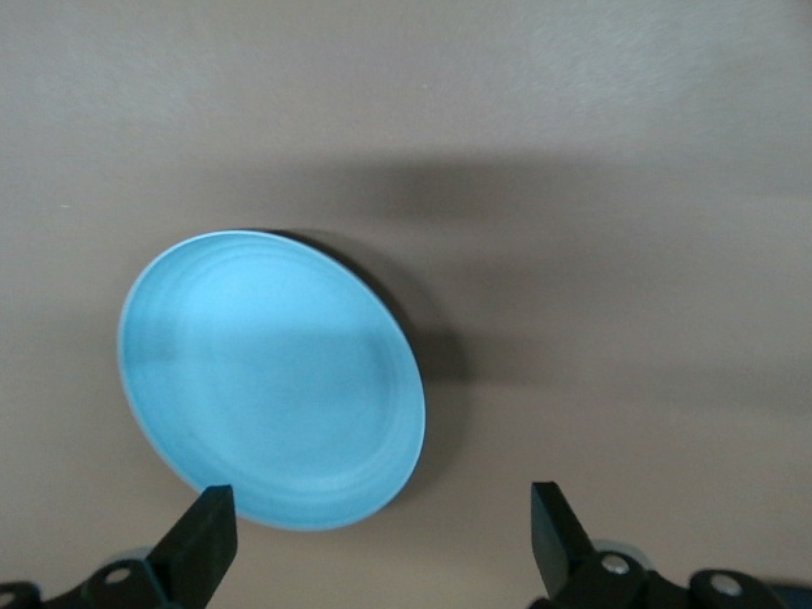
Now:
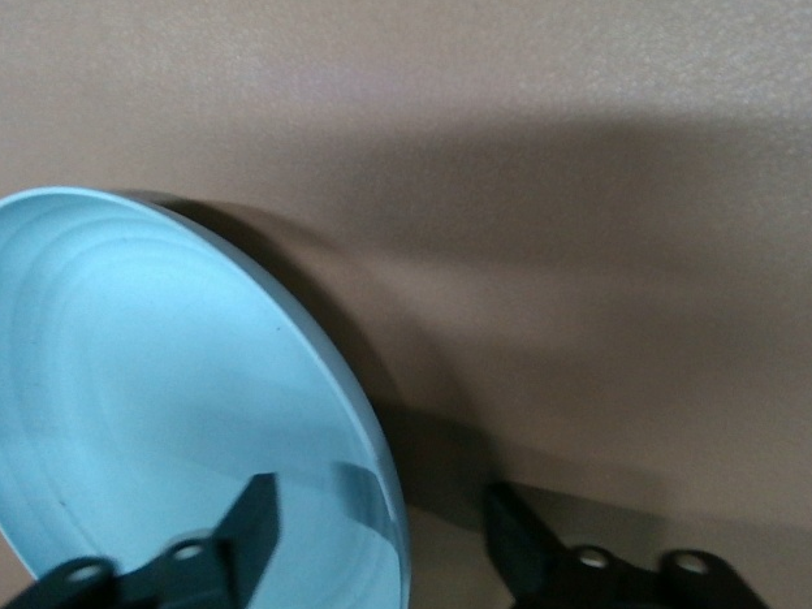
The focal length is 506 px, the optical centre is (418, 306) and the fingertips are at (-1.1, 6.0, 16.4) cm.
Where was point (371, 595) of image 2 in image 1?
[401, 429]
